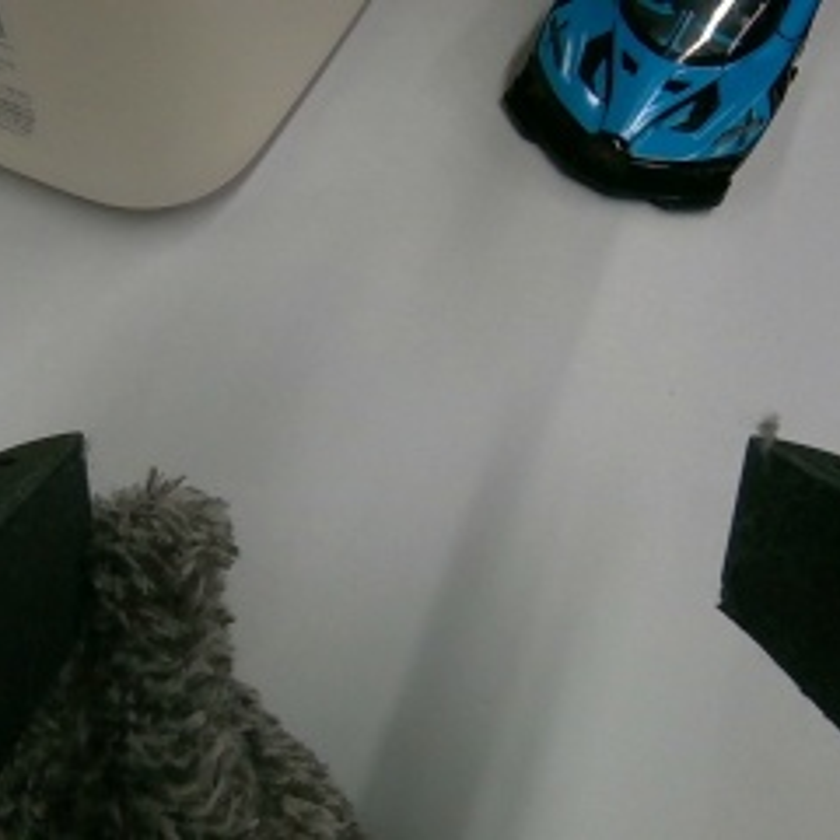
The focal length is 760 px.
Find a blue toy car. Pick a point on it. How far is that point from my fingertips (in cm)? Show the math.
Where the fingertips would meet: at (408, 470), depth ≈ 11.4 cm
Blue toy car: at (645, 96), depth ≈ 20.0 cm
Forward = object depth − fingertip depth = 20.0 − 11.4 = 8.6 cm
Right of the fingertips ≈ 7.0 cm
Down from the fingertips ≈ -9.3 cm
Straight-line distance = √(forward² + right² + down²) = √(8.6² + 7.0² + (-9.3)²) = 14.5 cm
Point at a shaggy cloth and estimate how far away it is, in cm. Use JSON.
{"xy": [155, 754], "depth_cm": 8.2}
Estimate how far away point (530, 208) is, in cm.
20.8
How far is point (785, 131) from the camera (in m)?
0.232
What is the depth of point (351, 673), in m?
0.151
